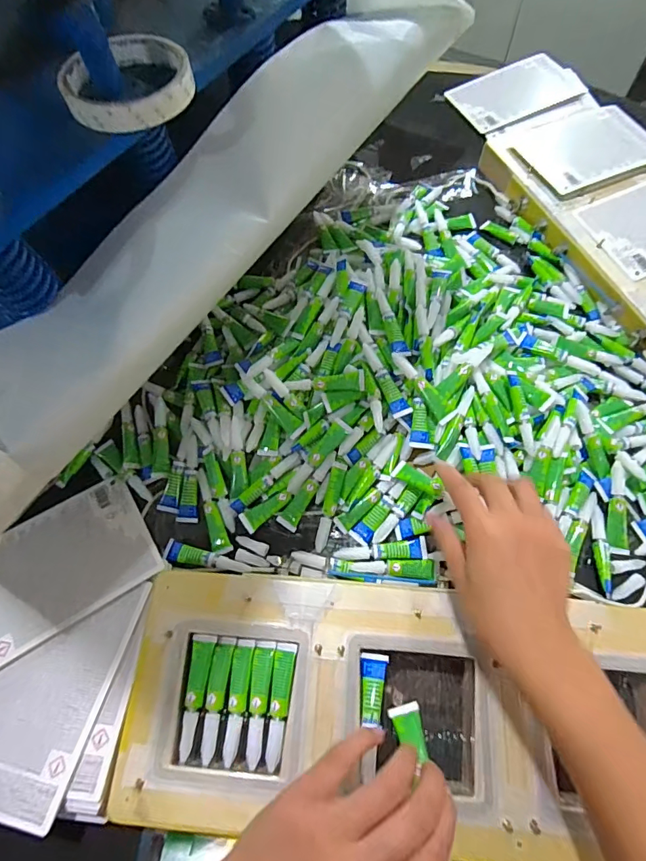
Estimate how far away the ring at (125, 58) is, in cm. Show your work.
Edge pixels: (57, 83), (196, 84)
Real span ≈ 9.7 cm
Span in the image = √((196 − 57)² + (84 − 83)²) = 139 px
Focal length ≈ 450 px
Depth = focal length × real span / span in the image = 450 × 9.7 / 139 = 31.4 cm
